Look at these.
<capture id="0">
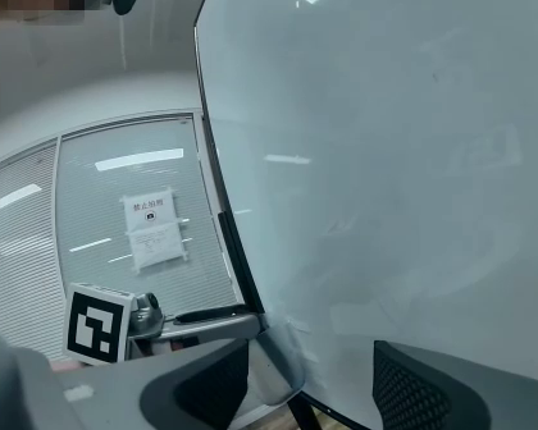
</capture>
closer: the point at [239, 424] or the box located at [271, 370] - The box located at [271, 370]
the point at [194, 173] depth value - 1400 mm
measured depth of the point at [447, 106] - 61 mm
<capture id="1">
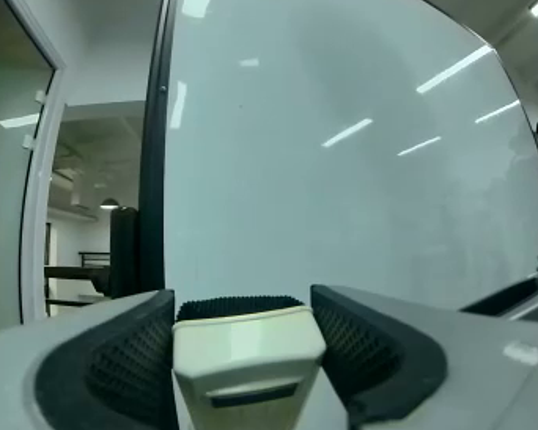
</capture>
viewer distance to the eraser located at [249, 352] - 70 mm
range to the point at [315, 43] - 261 mm
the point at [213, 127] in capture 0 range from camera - 332 mm
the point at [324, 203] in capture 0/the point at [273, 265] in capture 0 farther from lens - The point at [273, 265] in capture 0
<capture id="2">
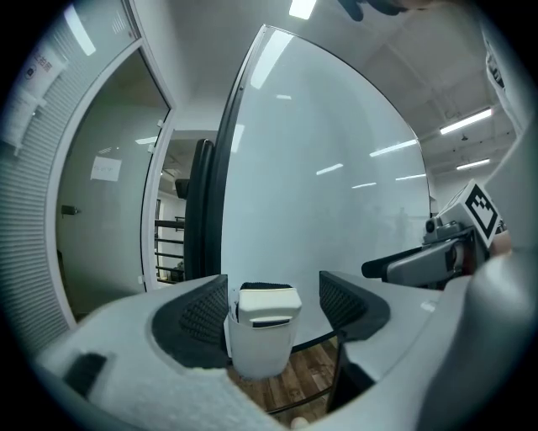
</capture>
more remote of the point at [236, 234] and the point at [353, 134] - The point at [353, 134]
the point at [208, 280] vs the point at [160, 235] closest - The point at [208, 280]
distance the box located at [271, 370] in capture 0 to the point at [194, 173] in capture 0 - 1416 mm
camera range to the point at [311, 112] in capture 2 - 186 mm
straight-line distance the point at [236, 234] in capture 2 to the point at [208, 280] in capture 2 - 74 mm
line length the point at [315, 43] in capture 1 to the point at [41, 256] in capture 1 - 1703 mm
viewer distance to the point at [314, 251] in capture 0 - 155 mm
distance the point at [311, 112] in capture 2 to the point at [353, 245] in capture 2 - 255 mm
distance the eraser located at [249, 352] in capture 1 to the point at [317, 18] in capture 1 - 390 mm
